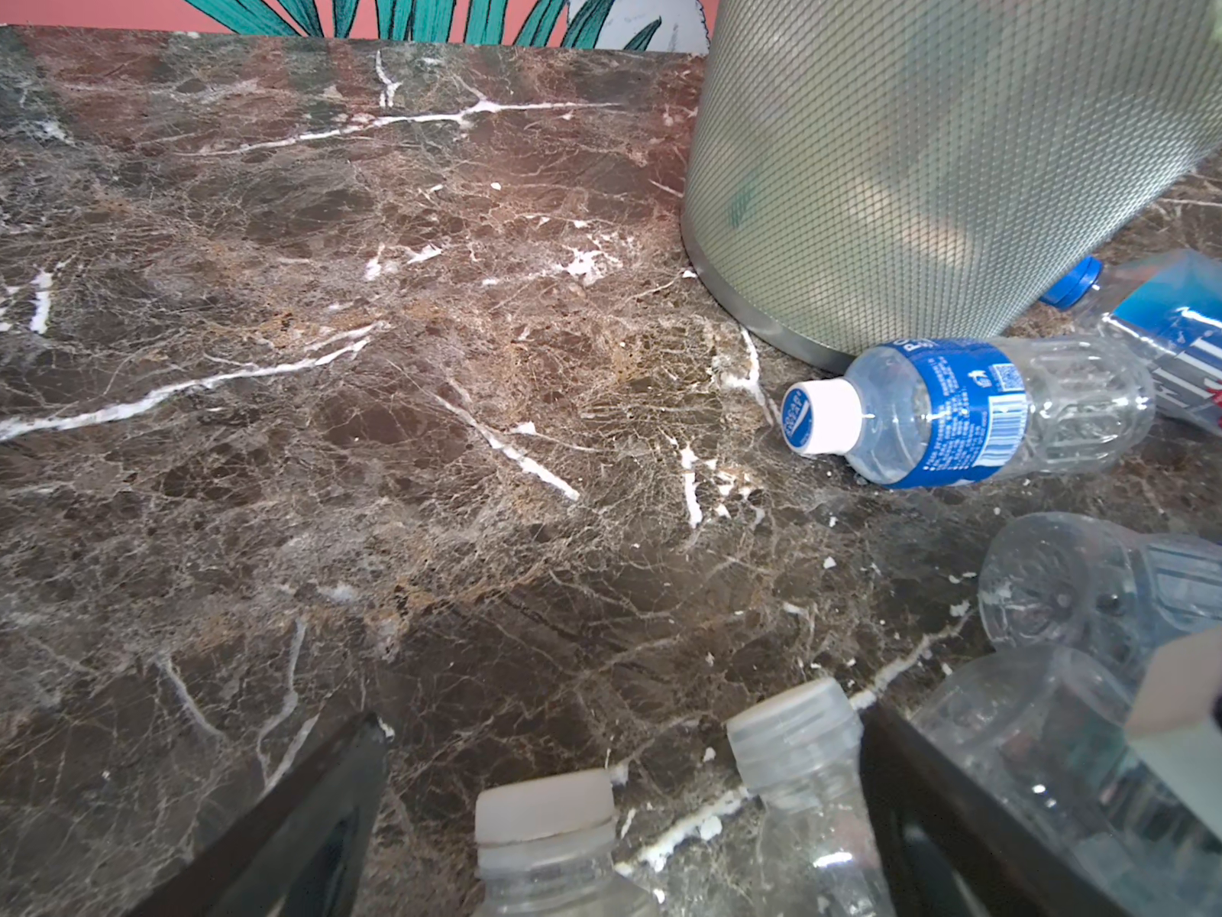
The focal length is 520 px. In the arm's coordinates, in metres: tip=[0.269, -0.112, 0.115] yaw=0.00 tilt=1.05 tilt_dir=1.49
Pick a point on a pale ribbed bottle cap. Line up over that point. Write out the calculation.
Pale ribbed bottle cap: pixel (544, 823)
Spot straight below the gripper: (582, 764)
Error right in the image: about -0.010 m
Error up in the image: about -0.013 m
Image right, in the arm's axes = (cos(yaw), sin(yaw)) = (cos(0.00), sin(0.00)) = (1.000, 0.000)
Image up, in the arm's axes = (-sin(yaw), cos(yaw)) = (0.000, 1.000)
Move = error right * image right + error up * image up = -0.010 * (1.000, 0.000) + (-0.013) * (0.000, 1.000) = (-0.010, -0.013) m
New position = tip + move = (0.269, -0.112) + (-0.010, -0.013) = (0.259, -0.125) m
Length of the move = sqrt((-0.010)^2 + (-0.013)^2) = 0.016 m
Lined up already (within 0.02 m)? 0.016 < 0.02, so yes
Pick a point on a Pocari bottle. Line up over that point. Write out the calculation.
Pocari bottle: pixel (935, 412)
Spot straight below the gripper: (582, 764)
Error right in the image: about 0.137 m
Error up in the image: about 0.113 m
Image right, in the arm's axes = (cos(yaw), sin(yaw)) = (cos(0.00), sin(0.00)) = (1.000, 0.000)
Image up, in the arm's axes = (-sin(yaw), cos(yaw)) = (0.000, 1.000)
Move = error right * image right + error up * image up = 0.137 * (1.000, 0.000) + 0.113 * (0.000, 1.000) = (0.137, 0.113) m
New position = tip + move = (0.269, -0.112) + (0.137, 0.113) = (0.406, 0.001) m
Length of the move = sqrt(0.137^2 + 0.113^2) = 0.178 m
Lined up already (within 0.02 m)? 0.178 >= 0.02, so no
